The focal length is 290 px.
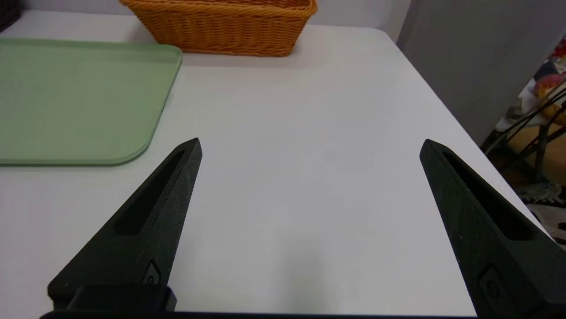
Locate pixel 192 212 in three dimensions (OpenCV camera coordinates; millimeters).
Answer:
(-85, 46, 262)

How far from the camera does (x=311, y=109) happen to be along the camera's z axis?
1.287ft

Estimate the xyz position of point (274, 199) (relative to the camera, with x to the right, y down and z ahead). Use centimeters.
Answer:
(-1.1, 3.7, 28.0)

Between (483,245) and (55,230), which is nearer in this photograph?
(483,245)

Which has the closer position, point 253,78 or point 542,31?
point 253,78

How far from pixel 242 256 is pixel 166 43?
1.282ft

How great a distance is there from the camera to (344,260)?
24.1cm

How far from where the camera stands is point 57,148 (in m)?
0.301

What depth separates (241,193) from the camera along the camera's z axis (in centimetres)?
28.2

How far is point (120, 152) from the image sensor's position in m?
0.306

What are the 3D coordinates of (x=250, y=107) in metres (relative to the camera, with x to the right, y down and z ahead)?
(-0.046, -0.072, 0.384)

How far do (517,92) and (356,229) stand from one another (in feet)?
2.529

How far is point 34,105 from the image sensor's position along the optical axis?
346mm

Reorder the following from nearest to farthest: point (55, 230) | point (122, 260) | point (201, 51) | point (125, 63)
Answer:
point (122, 260) < point (55, 230) < point (125, 63) < point (201, 51)

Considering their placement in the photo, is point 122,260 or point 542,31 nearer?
point 122,260

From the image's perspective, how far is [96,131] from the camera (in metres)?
0.324

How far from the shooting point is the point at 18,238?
231mm

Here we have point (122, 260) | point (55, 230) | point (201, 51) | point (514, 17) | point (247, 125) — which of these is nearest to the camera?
point (122, 260)

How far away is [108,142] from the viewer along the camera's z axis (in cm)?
31.4

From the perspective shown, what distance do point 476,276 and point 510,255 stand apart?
0.017 metres

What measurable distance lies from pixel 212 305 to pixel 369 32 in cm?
60.7

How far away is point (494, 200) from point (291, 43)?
1.454ft

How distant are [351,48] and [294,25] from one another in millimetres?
154
